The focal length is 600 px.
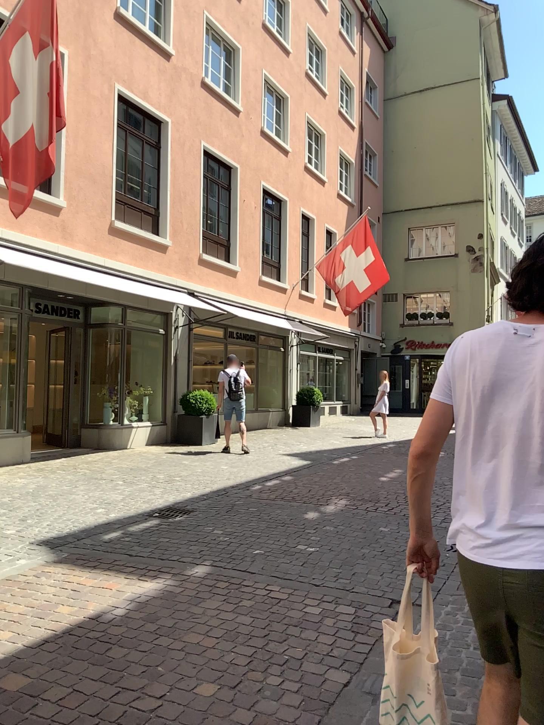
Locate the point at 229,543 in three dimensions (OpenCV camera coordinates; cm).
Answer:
(-35, 147, 486)

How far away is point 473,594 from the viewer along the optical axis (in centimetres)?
145

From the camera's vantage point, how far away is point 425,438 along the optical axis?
157 centimetres

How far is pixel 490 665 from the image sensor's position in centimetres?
155

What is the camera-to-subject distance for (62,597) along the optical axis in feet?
11.9

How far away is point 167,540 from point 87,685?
89.2 inches

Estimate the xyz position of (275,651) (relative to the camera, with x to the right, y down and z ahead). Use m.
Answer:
(0.01, 1.47, 3.05)

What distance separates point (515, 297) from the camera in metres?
1.53

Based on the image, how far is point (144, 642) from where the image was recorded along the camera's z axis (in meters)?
3.08

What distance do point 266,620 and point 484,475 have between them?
2365 millimetres

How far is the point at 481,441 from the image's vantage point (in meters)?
1.46

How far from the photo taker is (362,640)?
324 cm

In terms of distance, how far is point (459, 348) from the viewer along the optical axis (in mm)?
1531

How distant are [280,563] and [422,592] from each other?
2836mm

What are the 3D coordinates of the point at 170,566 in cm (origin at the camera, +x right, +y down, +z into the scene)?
(-73, 146, 428)
